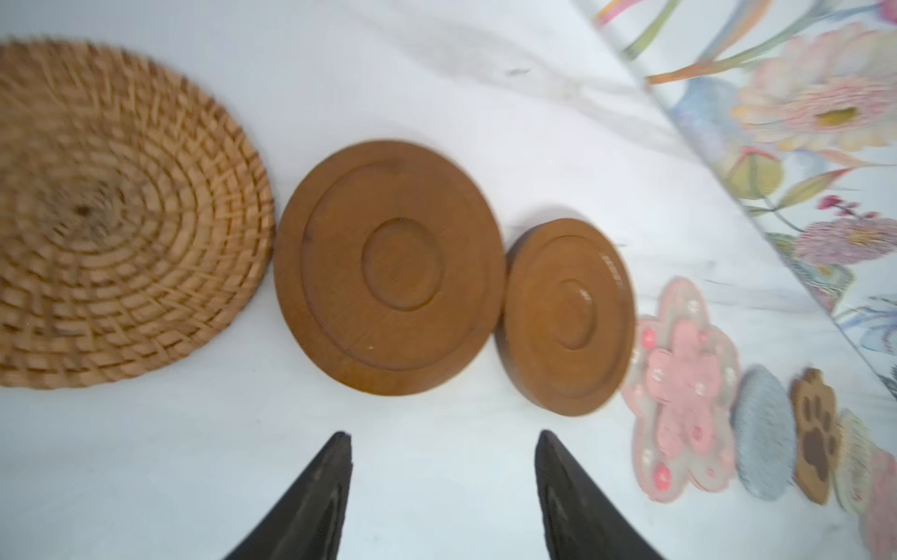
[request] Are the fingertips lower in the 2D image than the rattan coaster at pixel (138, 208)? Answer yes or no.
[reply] yes
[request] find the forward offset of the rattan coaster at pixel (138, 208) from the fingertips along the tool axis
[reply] ~5 centimetres
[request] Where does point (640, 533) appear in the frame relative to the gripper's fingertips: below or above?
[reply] below
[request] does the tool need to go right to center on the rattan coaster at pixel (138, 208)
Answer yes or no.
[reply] no
